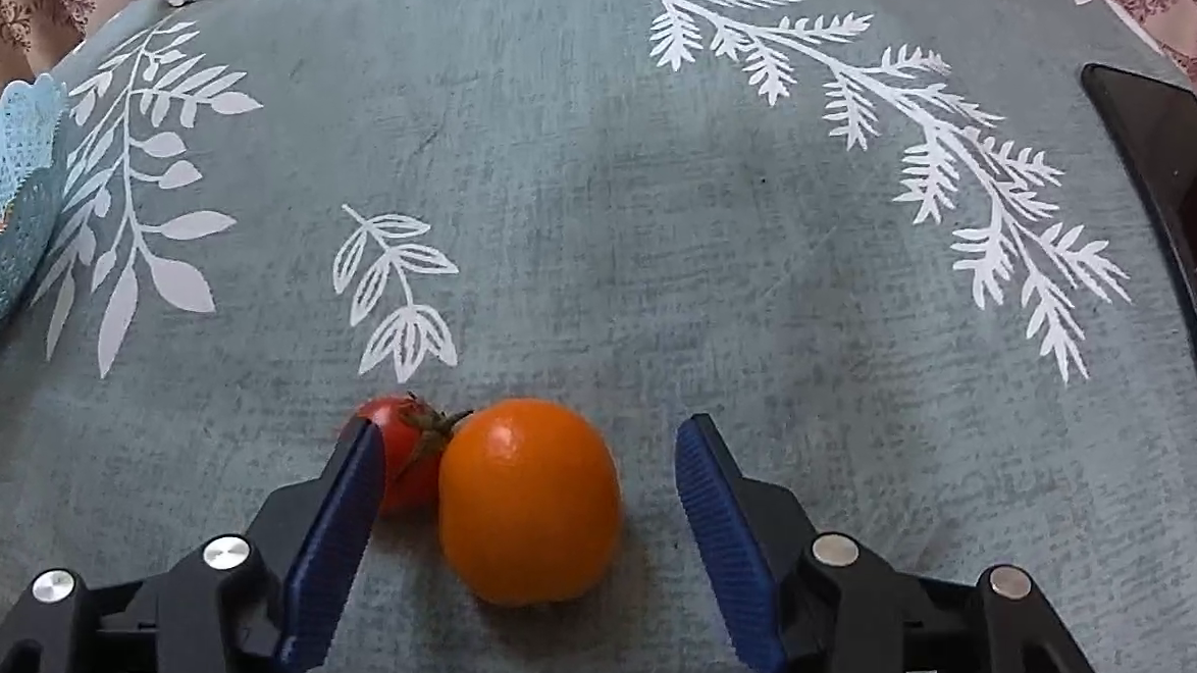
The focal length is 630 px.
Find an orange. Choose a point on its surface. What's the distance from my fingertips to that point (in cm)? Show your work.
Where the fingertips would meet: at (536, 441), depth: about 12.9 cm
Orange: at (527, 476), depth: about 10.6 cm
Forward = object depth - fingertip depth = 10.6 - 12.9 = -2.3 cm
Right of the fingertips: about -0.2 cm
Down from the fingertips: about 0.0 cm
Total distance = sqrt(forward^2 + right^2 + down^2) = sqrt((-2.3)^2 + (-0.2)^2 + 0.0^2) = 2.3 cm
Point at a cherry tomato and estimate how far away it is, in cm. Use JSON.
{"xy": [414, 430], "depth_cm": 12.8}
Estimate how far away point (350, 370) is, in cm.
16.5
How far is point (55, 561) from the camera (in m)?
0.134
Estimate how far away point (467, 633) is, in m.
0.112
